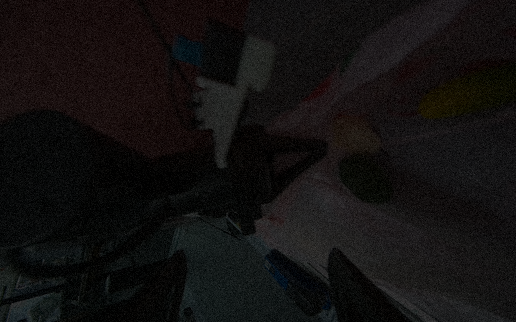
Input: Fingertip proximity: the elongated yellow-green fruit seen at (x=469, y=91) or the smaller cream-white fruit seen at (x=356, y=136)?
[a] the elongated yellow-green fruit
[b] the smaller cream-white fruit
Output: [b] the smaller cream-white fruit
